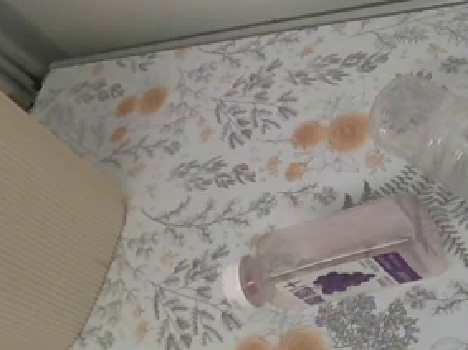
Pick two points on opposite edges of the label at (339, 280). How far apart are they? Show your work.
True size ≈ 8.8 cm
Edge pixels: (290, 293), (409, 264)
Size in pixels = √((409 - 290)² + (293 - 264)²) = 122 px
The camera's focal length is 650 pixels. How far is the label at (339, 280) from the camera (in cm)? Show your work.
Depth = focal length × true size / size in pixels = 650 × 8.8 / 122 = 46.9 cm
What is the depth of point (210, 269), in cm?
57.2
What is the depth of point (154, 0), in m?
0.794
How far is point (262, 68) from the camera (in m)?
0.670
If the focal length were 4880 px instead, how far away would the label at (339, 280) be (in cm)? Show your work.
Depth = focal length × true size / size in pixels = 4880 × 8.8 / 122 = 352.0 cm
